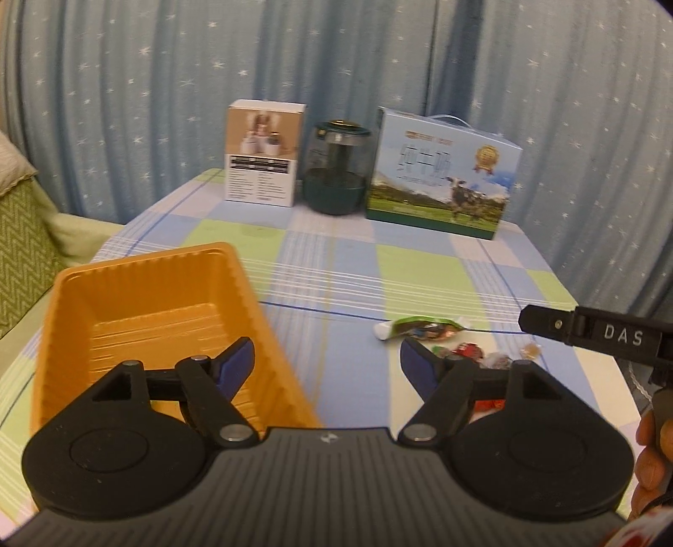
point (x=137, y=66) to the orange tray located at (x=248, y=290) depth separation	310 millimetres
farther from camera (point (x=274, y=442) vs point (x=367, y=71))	point (x=367, y=71)
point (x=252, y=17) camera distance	550 millimetres
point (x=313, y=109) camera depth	713 millimetres
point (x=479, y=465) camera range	46 millimetres
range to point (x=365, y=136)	512 millimetres
